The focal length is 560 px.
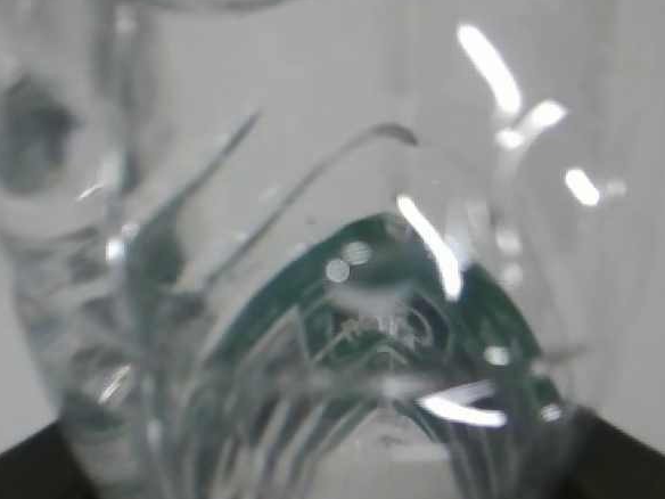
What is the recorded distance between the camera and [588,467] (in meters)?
0.070

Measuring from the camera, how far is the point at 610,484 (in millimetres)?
66

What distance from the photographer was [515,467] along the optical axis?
0.274 feet

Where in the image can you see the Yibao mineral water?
[334,312]

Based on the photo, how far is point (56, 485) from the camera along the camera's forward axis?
0.210 ft

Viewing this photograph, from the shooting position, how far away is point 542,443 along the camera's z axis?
76mm

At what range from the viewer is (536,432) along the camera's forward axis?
79 millimetres

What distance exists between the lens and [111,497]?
6.8cm

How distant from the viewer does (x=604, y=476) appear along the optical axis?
6.8 centimetres
